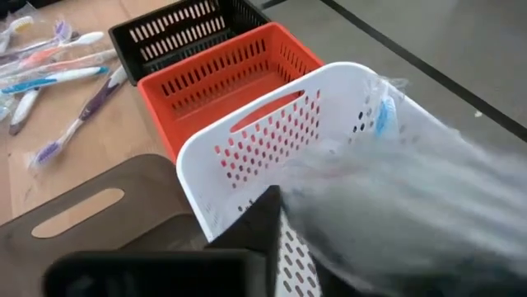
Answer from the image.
Q1. Compared with the right side of the image, does the left side show more or less of the toothbrush at (x=50, y=152)?
[A] more [B] less
A1. [A]

Q2. Placing a thin print of this photo face up on a lightbox and looking down, which side would the toothbrush at (x=50, y=152) appear on: left or right?
[A] right [B] left
A2. [B]

